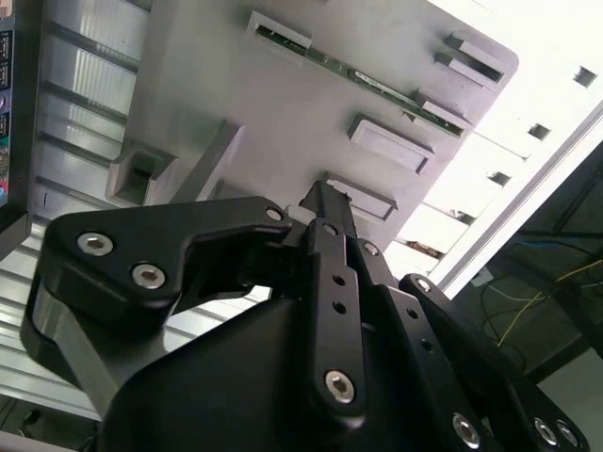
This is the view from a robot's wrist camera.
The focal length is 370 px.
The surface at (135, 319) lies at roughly 69 millimetres from the camera.
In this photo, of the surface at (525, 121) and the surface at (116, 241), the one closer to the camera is the surface at (116, 241).
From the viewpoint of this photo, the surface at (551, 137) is 258 millimetres away.
